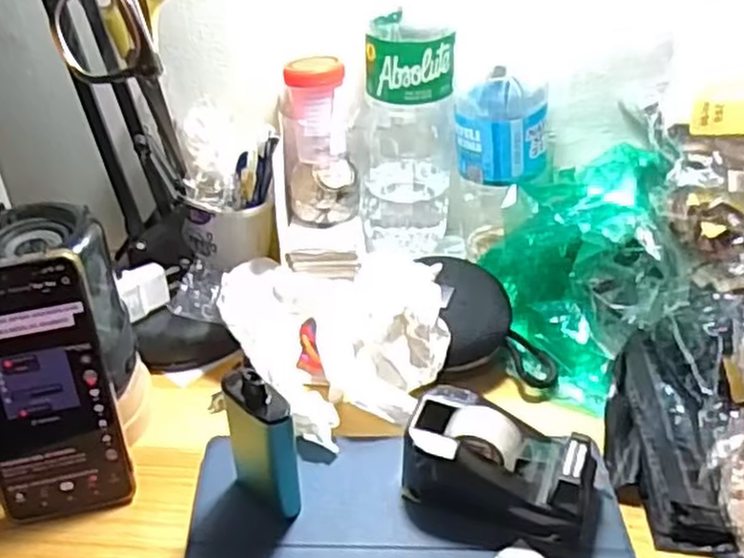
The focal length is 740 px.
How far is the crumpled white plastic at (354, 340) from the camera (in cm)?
49.7
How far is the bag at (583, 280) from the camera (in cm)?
51.6
